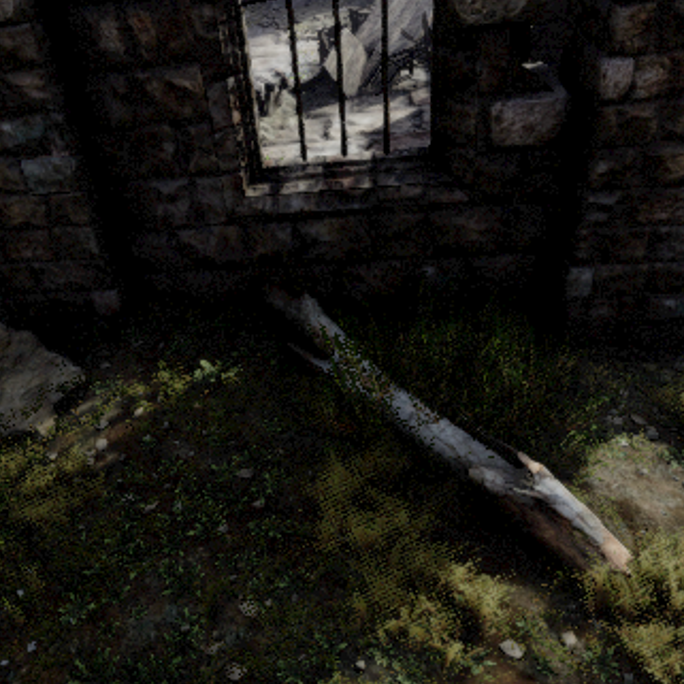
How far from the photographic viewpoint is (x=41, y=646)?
153 inches

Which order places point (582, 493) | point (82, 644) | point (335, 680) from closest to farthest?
1. point (335, 680)
2. point (82, 644)
3. point (582, 493)

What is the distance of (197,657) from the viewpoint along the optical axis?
3808mm

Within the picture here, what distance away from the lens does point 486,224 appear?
6.22 m

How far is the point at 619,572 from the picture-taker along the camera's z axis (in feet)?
13.5

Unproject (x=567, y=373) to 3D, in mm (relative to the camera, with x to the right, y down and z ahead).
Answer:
(1838, 288, 6155)

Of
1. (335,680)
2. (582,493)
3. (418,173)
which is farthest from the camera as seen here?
(418,173)

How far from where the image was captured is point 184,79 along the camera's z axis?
5.38 meters

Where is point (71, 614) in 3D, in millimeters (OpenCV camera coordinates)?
(-1645, 1646, 3848)

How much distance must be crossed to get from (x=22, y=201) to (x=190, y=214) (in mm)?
1474

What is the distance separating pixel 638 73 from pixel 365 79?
23.0ft

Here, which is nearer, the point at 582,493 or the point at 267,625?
the point at 267,625

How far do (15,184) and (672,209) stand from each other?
533cm

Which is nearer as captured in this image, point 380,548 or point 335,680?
point 335,680

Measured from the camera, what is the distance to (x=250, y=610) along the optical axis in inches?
155

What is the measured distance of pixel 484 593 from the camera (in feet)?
13.1

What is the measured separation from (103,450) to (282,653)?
7.41ft

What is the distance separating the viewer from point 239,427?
5179mm

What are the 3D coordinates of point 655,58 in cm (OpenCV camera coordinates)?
(207, -193, 513)

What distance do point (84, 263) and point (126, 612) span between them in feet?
10.7

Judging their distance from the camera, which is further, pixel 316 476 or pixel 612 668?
pixel 316 476

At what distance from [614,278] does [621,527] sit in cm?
233

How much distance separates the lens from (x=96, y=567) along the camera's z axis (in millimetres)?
4260
